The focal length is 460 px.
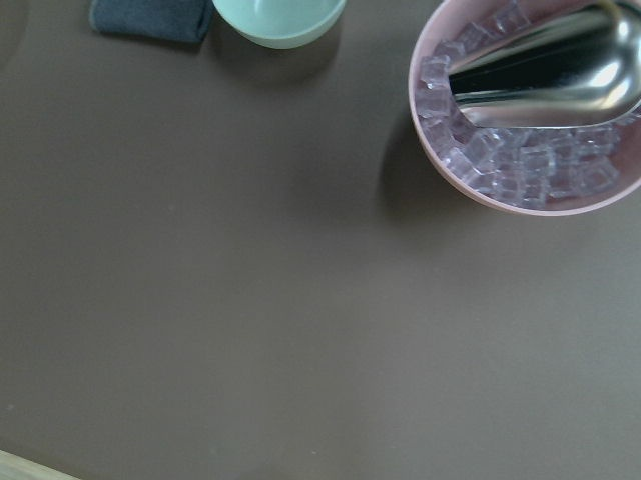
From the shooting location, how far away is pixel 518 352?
1.376 feet

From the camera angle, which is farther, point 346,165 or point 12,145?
point 12,145

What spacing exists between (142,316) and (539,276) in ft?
1.239

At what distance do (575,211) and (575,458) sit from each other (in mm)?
230

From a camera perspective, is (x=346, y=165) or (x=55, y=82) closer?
(x=346, y=165)

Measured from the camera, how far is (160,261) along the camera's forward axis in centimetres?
45.6

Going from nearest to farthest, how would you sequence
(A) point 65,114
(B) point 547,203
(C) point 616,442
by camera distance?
(B) point 547,203 < (C) point 616,442 < (A) point 65,114

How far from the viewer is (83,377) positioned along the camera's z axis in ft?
1.476

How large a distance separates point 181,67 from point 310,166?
0.172 metres

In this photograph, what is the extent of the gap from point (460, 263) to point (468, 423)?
14.4cm

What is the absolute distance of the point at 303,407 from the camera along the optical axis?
1.411 ft

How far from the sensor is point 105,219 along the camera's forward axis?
46.6 centimetres

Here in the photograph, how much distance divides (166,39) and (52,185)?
192 millimetres

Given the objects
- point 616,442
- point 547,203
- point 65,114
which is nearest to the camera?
point 547,203

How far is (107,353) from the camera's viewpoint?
1.478ft

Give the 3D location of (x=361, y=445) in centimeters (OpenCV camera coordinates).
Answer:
(3.6, 18.9, 42.2)

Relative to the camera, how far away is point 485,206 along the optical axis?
0.436 m

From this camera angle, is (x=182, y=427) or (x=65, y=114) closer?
(x=182, y=427)

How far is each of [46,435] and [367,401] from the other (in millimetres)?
312

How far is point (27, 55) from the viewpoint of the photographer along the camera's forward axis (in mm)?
495

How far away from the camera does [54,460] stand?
44.3 centimetres

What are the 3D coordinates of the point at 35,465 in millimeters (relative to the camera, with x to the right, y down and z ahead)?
(-275, 219, 442)

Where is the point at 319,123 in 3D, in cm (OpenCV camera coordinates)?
(-0.2, -11.4, 45.8)
